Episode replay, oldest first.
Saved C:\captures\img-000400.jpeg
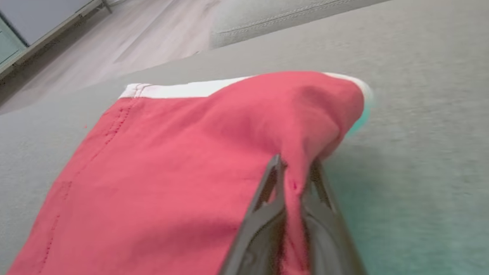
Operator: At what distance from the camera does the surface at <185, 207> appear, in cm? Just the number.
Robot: 12.7
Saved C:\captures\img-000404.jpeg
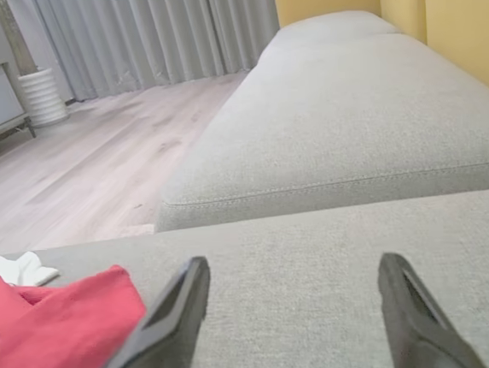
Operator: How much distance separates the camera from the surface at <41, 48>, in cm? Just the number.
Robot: 374.8
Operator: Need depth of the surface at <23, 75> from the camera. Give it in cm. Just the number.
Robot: 324.4
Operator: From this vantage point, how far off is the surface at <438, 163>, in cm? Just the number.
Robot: 50.9
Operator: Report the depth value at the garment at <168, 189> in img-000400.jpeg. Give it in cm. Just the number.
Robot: 13.9
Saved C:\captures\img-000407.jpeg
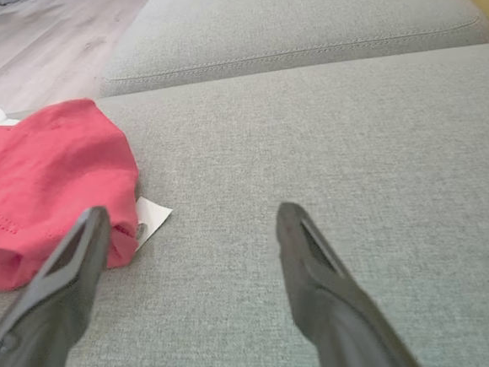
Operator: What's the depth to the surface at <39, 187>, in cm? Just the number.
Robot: 19.8
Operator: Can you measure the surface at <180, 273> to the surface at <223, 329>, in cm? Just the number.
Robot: 3.7
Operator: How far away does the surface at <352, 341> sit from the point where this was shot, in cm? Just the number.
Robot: 7.3
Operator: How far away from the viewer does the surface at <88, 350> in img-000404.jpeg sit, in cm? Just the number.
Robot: 20.0
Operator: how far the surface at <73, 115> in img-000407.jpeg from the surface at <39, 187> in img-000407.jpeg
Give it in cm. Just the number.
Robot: 6.9
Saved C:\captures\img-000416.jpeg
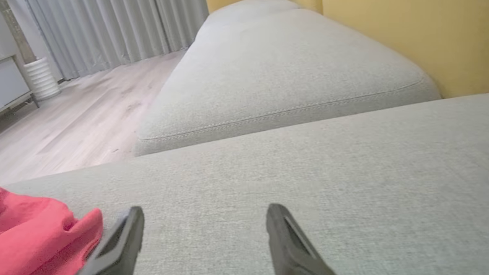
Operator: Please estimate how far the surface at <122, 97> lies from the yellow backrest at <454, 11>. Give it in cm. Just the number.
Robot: 218.8
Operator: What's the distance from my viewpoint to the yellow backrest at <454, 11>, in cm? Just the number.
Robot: 53.7
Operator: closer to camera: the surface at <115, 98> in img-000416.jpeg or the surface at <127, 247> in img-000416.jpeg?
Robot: surface at <127, 247> in img-000416.jpeg
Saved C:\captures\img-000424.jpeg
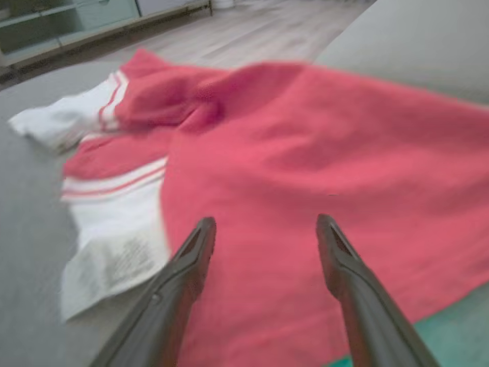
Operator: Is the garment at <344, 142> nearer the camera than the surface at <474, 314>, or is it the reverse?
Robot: surface at <474, 314>
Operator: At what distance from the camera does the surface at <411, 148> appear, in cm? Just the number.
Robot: 14.1
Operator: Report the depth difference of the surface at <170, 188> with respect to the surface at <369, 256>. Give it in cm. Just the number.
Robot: 3.1
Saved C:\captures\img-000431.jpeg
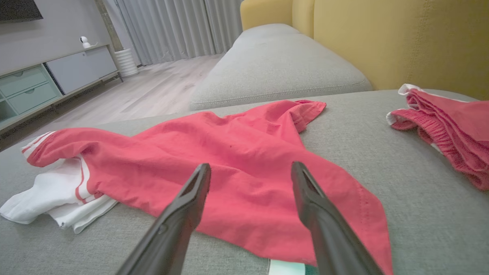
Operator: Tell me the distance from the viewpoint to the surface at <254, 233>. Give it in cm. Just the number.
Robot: 15.4
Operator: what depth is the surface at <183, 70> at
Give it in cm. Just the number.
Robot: 280.4
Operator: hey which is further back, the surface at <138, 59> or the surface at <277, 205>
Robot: surface at <138, 59>
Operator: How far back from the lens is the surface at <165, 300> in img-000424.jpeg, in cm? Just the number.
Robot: 6.9
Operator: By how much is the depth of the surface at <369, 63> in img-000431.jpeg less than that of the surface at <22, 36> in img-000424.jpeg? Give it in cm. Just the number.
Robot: 100.8
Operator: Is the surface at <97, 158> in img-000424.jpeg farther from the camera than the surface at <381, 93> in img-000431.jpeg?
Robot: No
